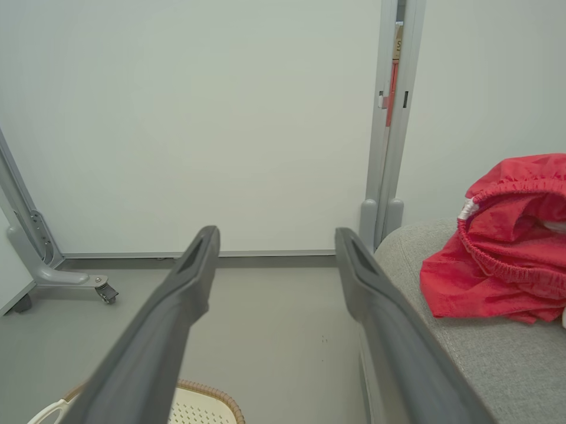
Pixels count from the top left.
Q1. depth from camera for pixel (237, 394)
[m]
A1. 0.558

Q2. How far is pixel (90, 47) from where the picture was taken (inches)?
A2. 23.8

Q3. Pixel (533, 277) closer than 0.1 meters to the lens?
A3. no

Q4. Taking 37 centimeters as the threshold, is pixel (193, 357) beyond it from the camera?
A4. yes

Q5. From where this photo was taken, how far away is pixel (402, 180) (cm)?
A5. 74.3

